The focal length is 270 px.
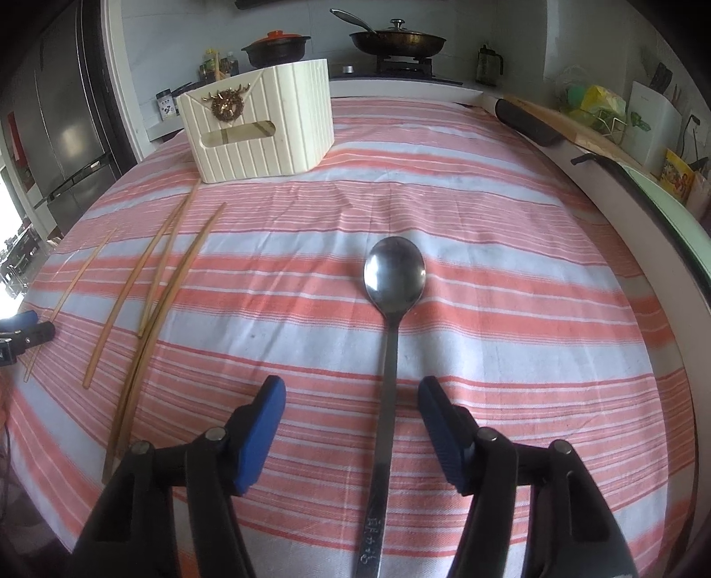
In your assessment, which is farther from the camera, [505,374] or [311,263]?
[311,263]

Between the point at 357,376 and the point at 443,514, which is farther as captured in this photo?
the point at 357,376

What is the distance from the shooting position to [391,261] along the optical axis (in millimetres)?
157

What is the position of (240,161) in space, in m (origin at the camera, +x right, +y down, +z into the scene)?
(-0.120, -0.158, 0.248)

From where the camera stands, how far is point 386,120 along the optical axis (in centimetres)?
37.5

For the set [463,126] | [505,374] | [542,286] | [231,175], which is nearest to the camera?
[505,374]

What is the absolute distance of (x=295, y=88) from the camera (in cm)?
18.7

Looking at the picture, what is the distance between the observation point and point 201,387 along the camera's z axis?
4.90 inches

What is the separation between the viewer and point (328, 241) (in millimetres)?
187

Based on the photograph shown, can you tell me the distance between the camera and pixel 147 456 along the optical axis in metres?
0.056

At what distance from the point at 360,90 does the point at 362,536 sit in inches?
30.17

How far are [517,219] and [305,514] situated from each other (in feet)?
0.832

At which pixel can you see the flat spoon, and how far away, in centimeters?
[393, 284], 15.1 centimeters

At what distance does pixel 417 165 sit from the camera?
25.7 cm

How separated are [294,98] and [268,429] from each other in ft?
0.856

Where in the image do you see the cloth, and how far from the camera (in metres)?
(511,284), 0.154 metres

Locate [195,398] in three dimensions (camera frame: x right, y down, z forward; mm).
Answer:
(-81, 48, 120)

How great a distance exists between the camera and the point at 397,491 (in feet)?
0.300

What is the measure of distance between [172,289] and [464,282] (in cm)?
19.7
